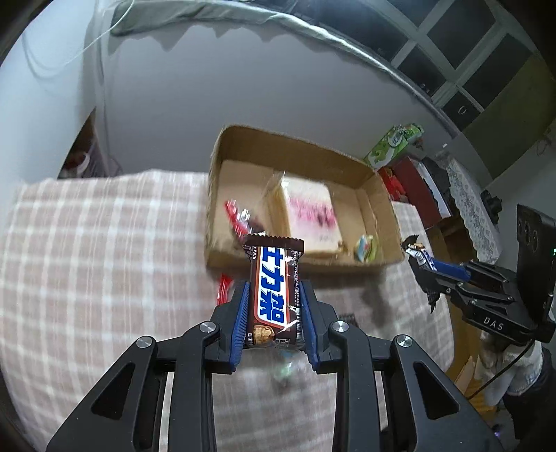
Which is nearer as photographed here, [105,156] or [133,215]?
[133,215]

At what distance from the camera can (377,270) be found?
11.30 inches

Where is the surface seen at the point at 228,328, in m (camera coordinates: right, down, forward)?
(-0.018, 0.038, 0.077)

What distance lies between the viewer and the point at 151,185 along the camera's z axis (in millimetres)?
235

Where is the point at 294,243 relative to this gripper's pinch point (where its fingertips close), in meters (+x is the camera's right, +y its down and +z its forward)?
(0.014, -0.026, 0.010)

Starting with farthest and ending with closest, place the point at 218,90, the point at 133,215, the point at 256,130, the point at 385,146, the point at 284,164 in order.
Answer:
the point at 385,146
the point at 218,90
the point at 284,164
the point at 256,130
the point at 133,215

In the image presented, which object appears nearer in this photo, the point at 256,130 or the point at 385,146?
the point at 256,130

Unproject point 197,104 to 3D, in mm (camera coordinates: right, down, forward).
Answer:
(-231, -385, 538)

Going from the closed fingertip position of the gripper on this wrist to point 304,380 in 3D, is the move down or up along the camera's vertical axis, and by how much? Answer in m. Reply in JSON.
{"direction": "down", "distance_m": 0.135}

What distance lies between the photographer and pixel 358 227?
0.328 metres

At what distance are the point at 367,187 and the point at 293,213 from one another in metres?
0.183

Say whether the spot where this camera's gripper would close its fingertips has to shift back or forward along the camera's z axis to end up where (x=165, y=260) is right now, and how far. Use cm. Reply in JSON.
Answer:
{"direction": "forward", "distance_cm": 7.6}

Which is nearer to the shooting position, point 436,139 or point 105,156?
point 105,156

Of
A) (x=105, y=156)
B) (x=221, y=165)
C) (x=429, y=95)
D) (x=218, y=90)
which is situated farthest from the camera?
(x=429, y=95)

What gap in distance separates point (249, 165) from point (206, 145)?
0.499 metres

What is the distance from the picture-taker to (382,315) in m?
0.278

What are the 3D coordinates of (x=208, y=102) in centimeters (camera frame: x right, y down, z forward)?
(-19.7, -38.8, 54.2)

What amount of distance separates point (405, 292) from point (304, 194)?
25.4cm

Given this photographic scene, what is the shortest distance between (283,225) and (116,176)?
2.713ft

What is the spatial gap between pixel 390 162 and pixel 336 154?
675mm

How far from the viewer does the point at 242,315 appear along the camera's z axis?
0.091 meters

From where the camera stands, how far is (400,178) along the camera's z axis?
0.799 meters

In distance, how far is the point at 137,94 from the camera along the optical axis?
432 mm

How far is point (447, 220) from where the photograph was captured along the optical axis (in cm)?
114.8

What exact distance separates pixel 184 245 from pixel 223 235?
0.047 meters

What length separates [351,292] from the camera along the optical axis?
0.278m

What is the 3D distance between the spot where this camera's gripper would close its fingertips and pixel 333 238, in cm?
14.4
